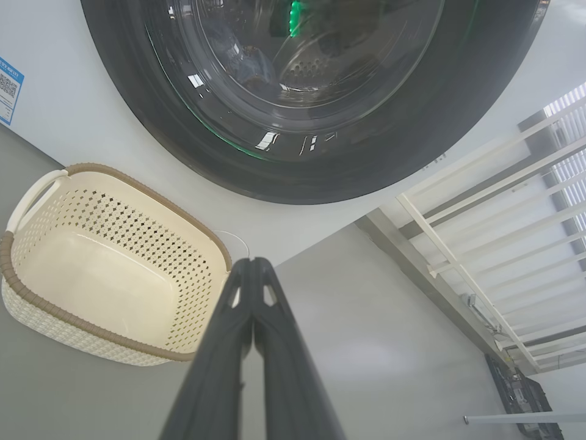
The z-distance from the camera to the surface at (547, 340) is 224.5 centimetres.
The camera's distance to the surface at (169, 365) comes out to 45.2 centimetres.
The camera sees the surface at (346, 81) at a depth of 37.3 centimetres.
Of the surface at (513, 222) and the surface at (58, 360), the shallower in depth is the surface at (58, 360).
